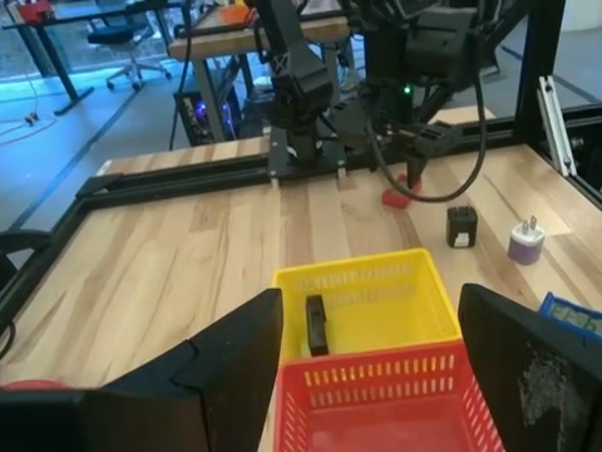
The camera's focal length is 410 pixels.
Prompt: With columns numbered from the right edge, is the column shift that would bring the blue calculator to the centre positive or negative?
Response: positive

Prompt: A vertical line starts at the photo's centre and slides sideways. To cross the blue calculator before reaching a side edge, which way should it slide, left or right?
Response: right

